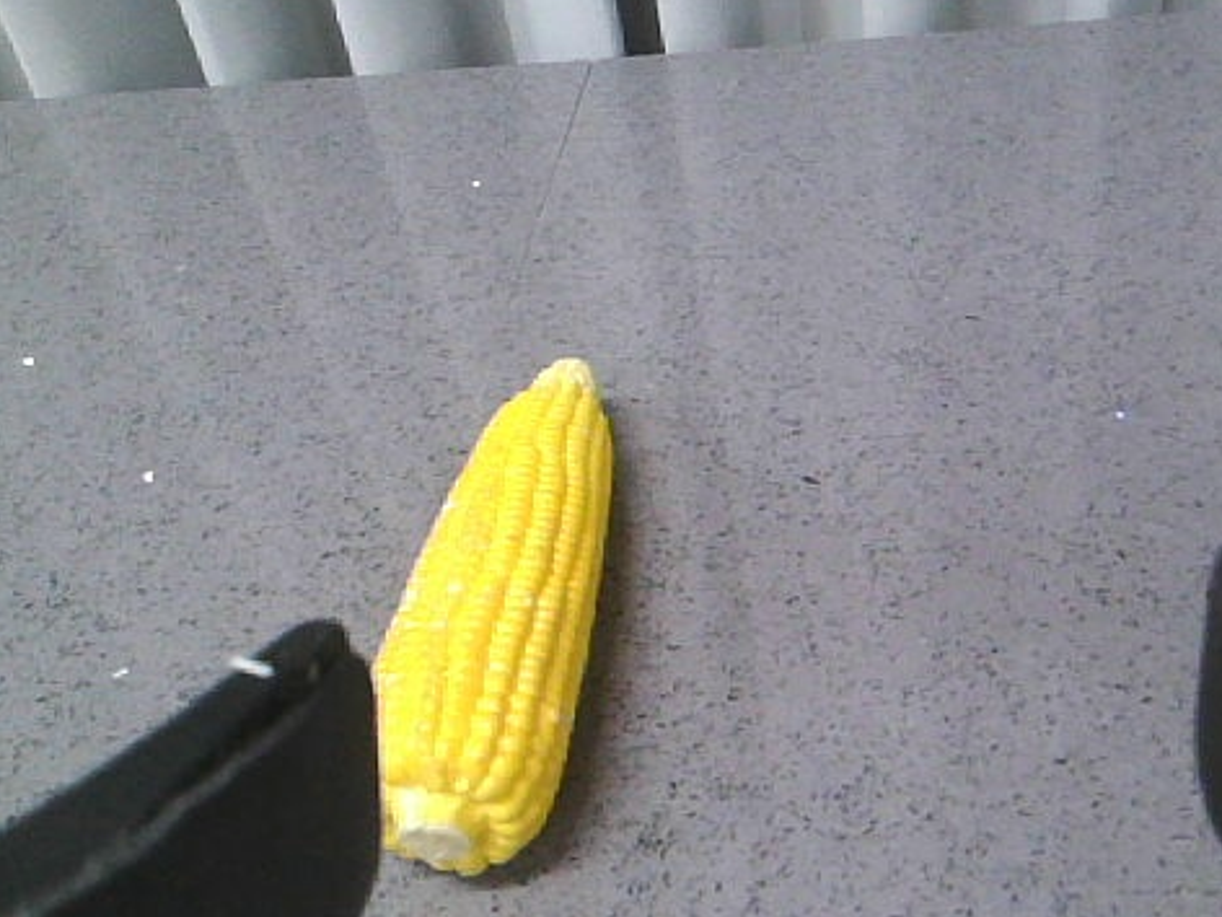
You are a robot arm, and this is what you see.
Q1. Depth to the corn at [482, 654], please.
A1. Judging by eye, the corn at [482, 654] is 307 millimeters from the camera.

Q2. How wide is the corn at [482, 654], so I know how far to open the claw?
A2. The breadth of the corn at [482, 654] is about 47 millimeters.

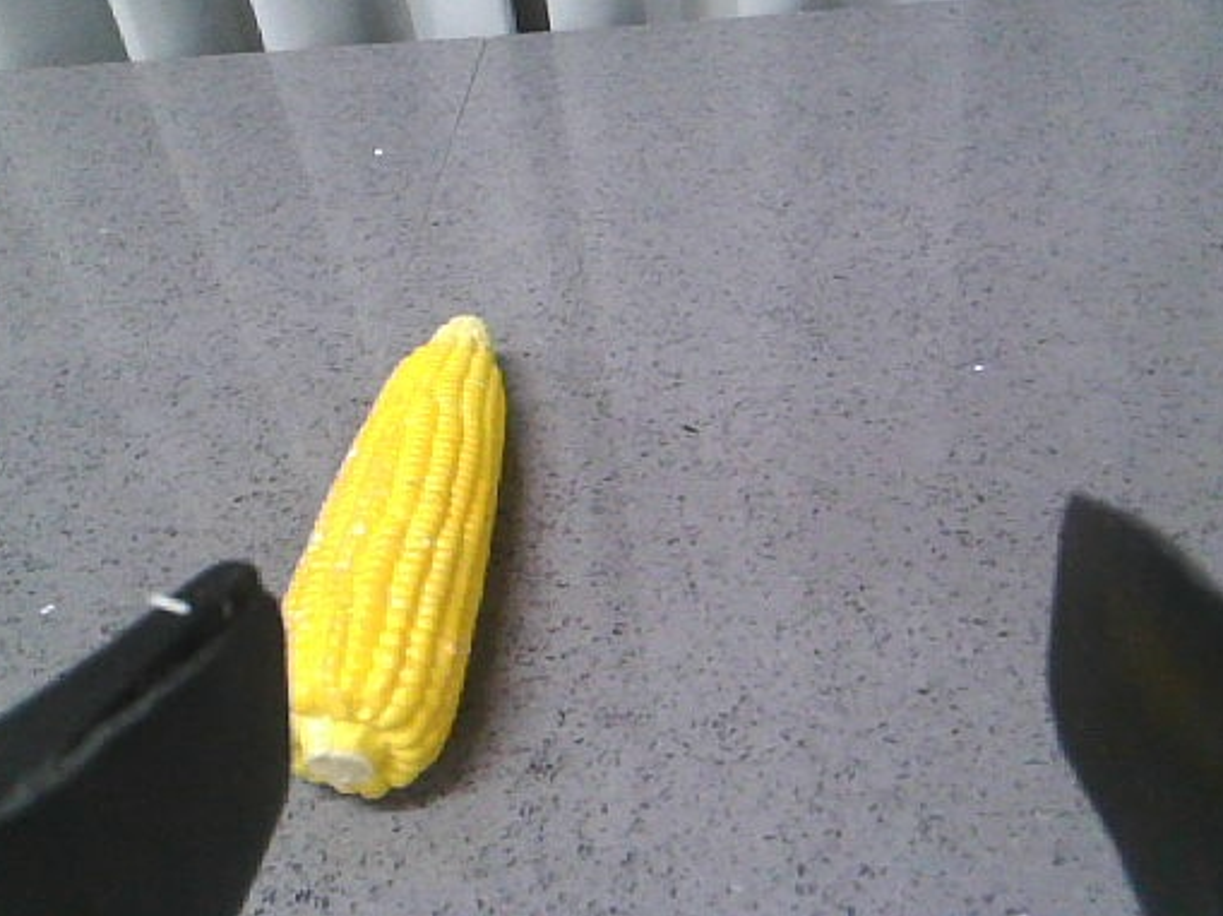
Q3. Depth to the corn at [380, 604], please.
A3. Judging by eye, the corn at [380, 604] is 302 millimeters from the camera.

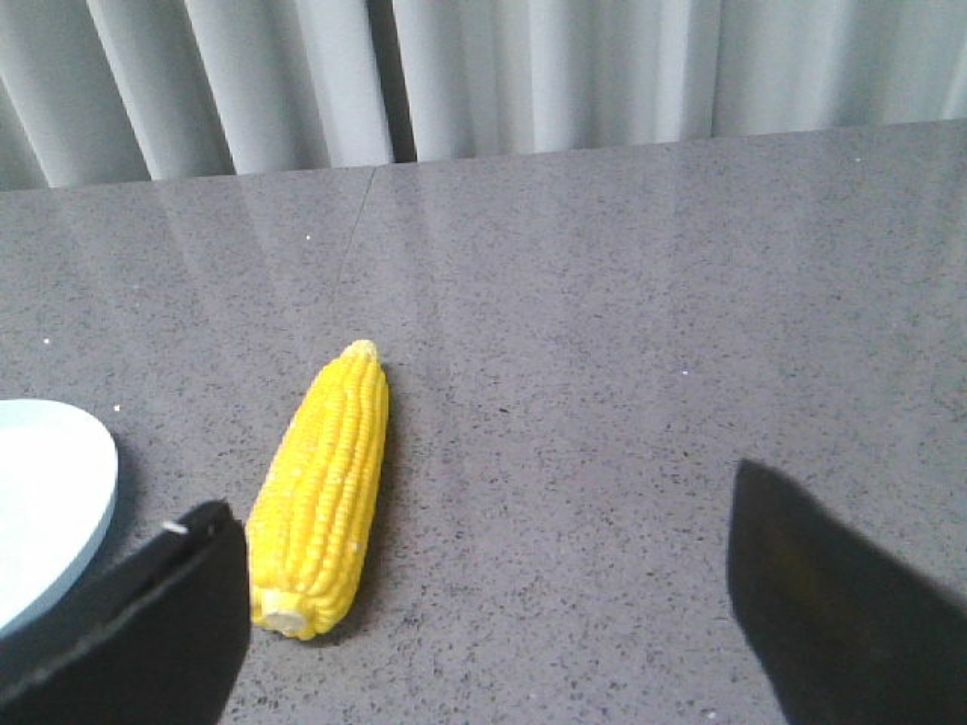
Q4. Depth to the corn at [310, 520], please.
A4. Judging by eye, the corn at [310, 520] is 304 millimeters from the camera.

